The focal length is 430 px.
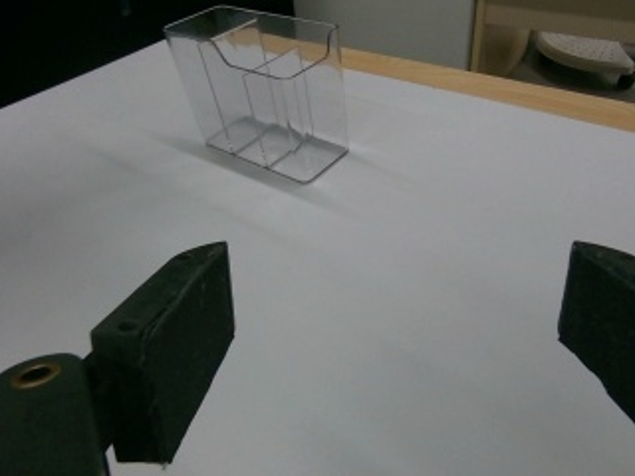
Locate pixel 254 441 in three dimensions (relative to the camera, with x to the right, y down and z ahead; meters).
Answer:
(-0.028, 0.093, 0.200)

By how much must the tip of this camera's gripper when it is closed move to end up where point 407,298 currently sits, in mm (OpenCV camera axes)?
(33, 28, 135)

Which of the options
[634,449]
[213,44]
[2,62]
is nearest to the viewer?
[634,449]

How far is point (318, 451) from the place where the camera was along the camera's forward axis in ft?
0.631

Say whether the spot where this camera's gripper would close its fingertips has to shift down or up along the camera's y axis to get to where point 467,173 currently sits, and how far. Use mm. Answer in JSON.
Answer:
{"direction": "up", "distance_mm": 56}

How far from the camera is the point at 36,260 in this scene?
0.314 metres

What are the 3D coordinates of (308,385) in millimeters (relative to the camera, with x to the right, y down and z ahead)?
(-4, 74, 216)

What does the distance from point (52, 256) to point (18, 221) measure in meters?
0.062

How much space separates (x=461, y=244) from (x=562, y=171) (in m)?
0.114

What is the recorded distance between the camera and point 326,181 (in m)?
0.339

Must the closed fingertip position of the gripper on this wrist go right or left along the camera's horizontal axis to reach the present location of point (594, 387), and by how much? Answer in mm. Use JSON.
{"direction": "right", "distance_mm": 111}

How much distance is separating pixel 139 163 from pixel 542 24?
4.319ft

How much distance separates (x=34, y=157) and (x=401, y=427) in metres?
0.409

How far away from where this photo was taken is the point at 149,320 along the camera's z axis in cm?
6.9

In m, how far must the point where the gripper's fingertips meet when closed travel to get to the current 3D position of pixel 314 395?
0.125

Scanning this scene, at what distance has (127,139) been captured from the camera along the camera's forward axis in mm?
427

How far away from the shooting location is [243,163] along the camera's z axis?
0.372 metres

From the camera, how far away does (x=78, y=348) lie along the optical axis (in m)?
0.254

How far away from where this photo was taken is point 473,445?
0.600ft

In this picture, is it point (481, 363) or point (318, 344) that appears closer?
point (481, 363)

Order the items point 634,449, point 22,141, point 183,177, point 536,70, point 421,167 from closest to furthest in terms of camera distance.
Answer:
point 634,449
point 421,167
point 183,177
point 22,141
point 536,70

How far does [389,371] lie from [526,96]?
357 millimetres

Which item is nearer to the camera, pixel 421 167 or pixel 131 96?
pixel 421 167

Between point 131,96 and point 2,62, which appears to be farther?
point 2,62

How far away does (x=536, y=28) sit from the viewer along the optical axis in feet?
4.100

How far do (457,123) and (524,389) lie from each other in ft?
0.823

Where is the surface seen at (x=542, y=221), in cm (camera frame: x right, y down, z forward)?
(15.1, -1.1, 27.5)
